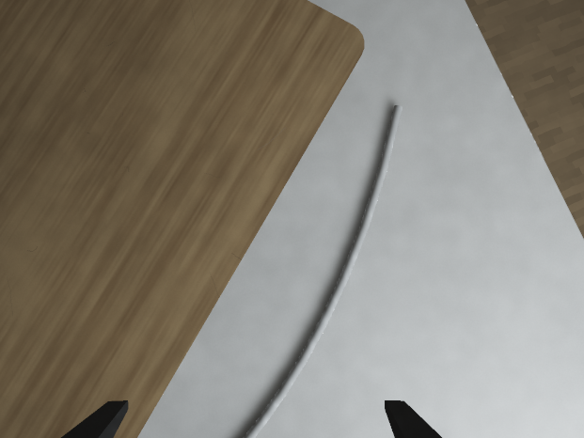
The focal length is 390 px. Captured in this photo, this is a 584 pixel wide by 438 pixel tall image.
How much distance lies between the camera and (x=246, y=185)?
0.280 meters

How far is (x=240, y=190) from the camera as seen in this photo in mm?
280

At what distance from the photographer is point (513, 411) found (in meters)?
0.272

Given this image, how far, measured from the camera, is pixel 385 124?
28.7 centimetres

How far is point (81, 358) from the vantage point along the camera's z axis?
0.878 feet

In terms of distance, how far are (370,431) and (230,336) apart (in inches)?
4.48

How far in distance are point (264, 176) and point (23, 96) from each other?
18.8 centimetres

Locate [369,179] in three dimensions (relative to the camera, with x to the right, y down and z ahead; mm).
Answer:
(56, -29, 283)

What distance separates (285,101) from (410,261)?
14.7 centimetres

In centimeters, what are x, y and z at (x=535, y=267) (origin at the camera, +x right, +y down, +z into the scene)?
(17.2, 3.4, 28.0)

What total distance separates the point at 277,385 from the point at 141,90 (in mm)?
233

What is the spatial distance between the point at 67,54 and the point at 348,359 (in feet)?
0.990

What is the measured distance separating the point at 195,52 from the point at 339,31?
10.9cm

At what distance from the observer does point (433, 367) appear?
0.273 m

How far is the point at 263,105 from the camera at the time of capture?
0.936ft

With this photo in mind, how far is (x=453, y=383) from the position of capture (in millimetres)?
272

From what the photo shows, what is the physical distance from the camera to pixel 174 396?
10.53 inches

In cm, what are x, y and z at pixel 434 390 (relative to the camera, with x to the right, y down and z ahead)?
(9.7, 11.7, 27.2)
